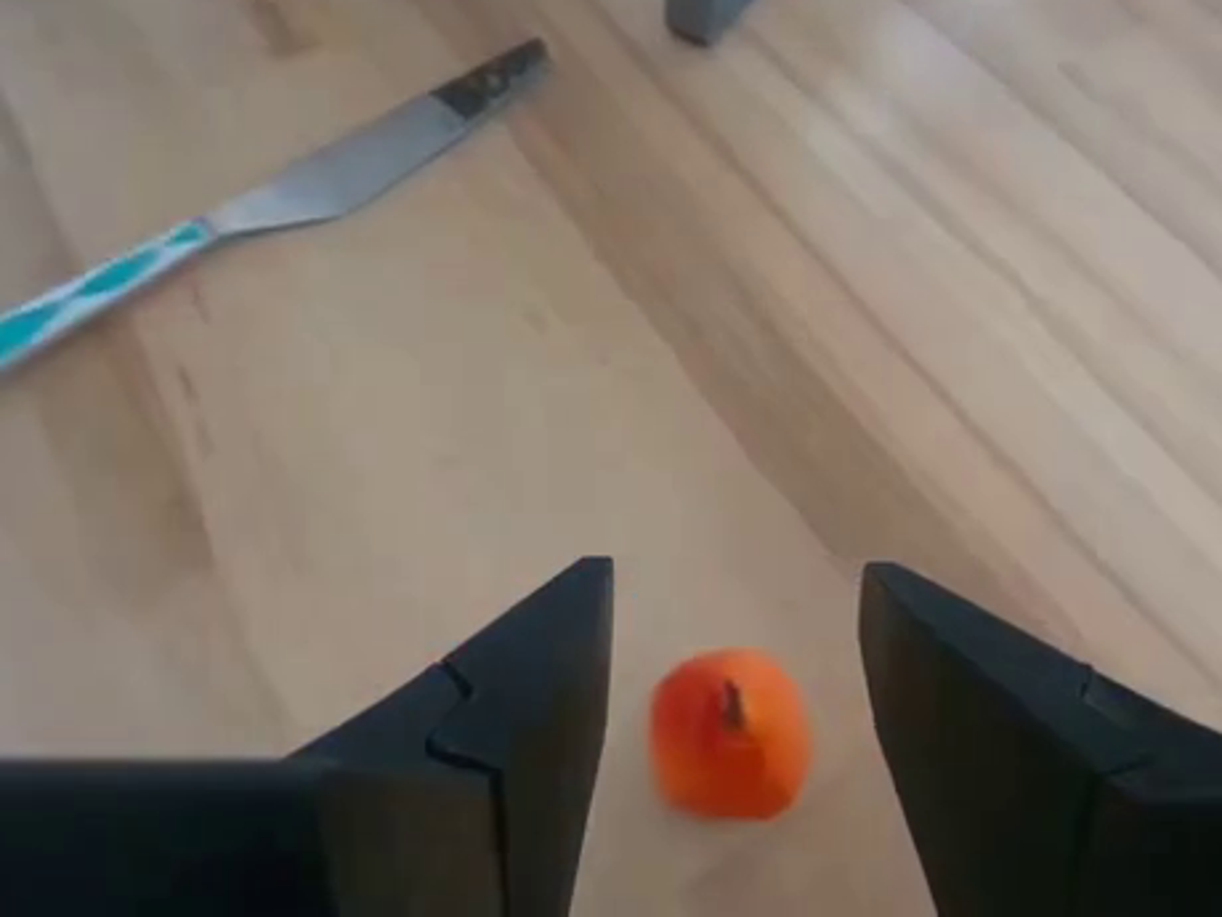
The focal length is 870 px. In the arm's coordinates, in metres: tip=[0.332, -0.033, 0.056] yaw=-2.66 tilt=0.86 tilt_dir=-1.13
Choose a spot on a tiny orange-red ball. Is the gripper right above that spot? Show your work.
Tiny orange-red ball: pixel (729, 740)
Spot straight below the gripper: (724, 677)
Gap right in the picture ≈ 0.001 m
Gap up in the picture ≈ -0.012 m
Picture right, in the arm's axes = (cos(yaw), sin(yaw)) = (cos(-2.66), sin(-2.66)) = (-0.886, -0.463)
Picture up, in the arm's axes = (-sin(yaw), cos(yaw)) = (0.463, -0.886)
Move = gap right · picture right + gap up · picture up = 0.001 · (-0.886, -0.463) + (-0.012) · (0.463, -0.886) = (-0.006, 0.010) m
New position = tip + move = (0.332, -0.033) + (-0.006, 0.010) = (0.326, -0.023) m
Length of the move = √((-0.006)² + 0.010²) = 0.012 m
Lined up (within 0.02 m)? 0.012 < 0.02, so yes
